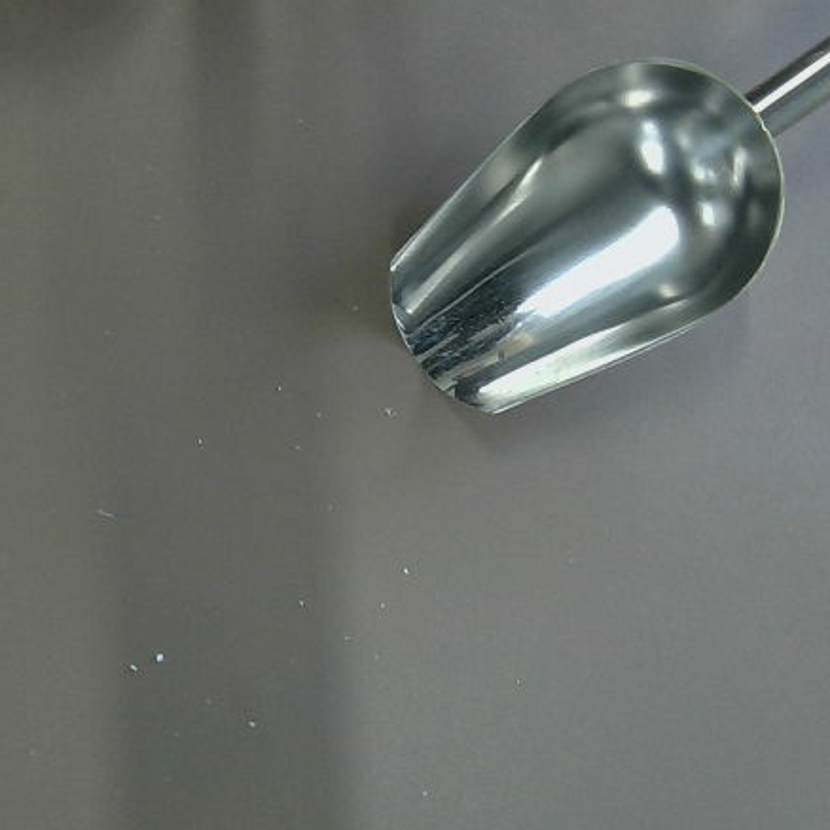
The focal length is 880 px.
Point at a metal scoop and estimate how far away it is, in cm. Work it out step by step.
Position in the image: (588, 232)
Edges: (644, 61), (768, 247)
Size in the image = √((768 − 644)² + (247 − 61)²) = 224 px
Real size ≈ 8.0 cm
Depth = focal length × real size ÷ size in the image = 880 × 8.0 ÷ 224 = 31.4 cm
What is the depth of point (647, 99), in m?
0.32
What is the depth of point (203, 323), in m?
0.35
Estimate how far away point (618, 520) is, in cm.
34.3
